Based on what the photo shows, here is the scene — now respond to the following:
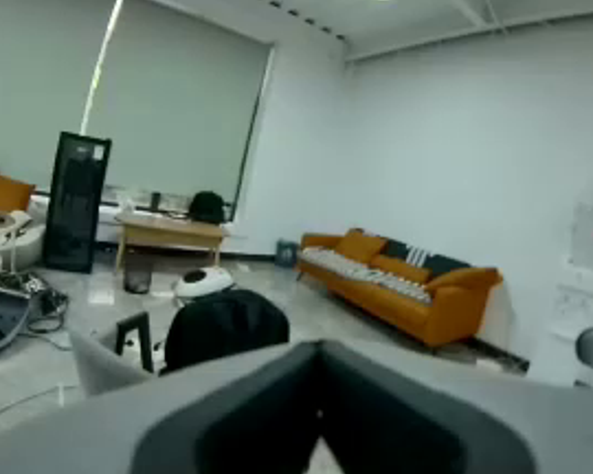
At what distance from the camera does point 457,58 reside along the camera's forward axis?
2546 mm

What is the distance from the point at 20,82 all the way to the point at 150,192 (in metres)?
1.605

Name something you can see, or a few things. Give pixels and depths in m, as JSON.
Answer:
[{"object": "bag", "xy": [229, 328], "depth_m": 0.511}]

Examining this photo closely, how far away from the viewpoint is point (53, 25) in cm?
224.2

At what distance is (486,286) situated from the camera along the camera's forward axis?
216.4 cm

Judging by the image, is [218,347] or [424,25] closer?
[218,347]

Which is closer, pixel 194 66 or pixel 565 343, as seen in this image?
pixel 565 343

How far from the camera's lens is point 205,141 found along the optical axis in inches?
131.03

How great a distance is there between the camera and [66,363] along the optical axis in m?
1.356

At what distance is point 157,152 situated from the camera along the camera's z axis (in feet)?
10.211

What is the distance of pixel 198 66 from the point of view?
3060 mm

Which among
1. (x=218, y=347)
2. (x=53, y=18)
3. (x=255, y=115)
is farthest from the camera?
(x=255, y=115)

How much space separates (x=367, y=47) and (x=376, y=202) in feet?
5.937

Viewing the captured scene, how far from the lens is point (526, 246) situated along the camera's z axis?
211.4 cm

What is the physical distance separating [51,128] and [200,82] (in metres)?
1.526

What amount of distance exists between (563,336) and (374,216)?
2021mm

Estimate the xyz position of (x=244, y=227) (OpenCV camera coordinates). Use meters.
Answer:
(-0.561, -0.101, 3.610)

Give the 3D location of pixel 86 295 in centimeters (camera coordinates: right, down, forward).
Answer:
(-137.8, 42.0, 202.5)
